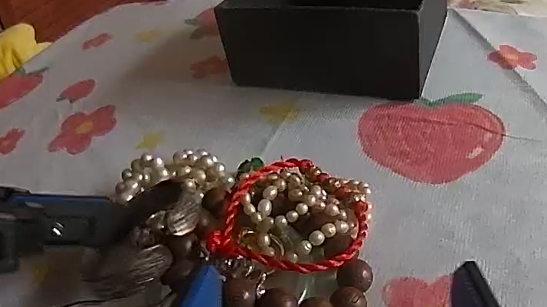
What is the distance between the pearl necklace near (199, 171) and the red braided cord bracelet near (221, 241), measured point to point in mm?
62 mm
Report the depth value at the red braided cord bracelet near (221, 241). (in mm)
About 170 mm.
